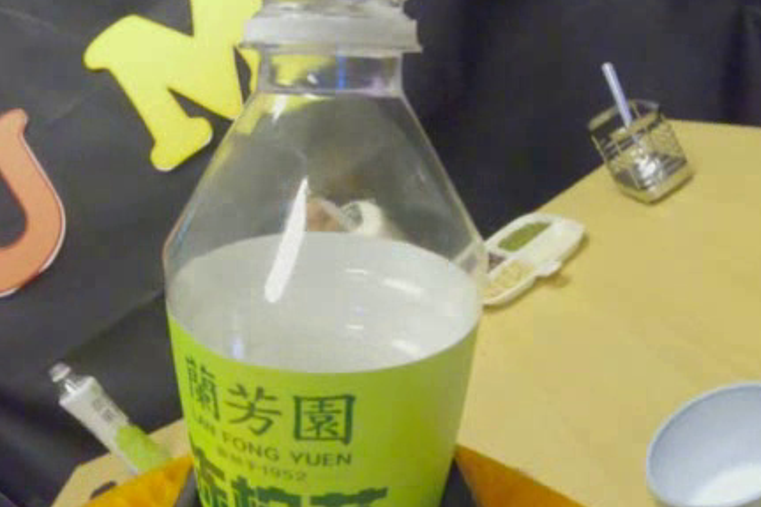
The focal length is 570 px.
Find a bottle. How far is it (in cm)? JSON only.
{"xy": [327, 258], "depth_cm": 9.3}
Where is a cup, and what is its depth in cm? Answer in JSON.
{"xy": [640, 149], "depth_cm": 62.0}
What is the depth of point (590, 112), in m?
0.88
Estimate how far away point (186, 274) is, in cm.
10.0
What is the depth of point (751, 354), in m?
0.30
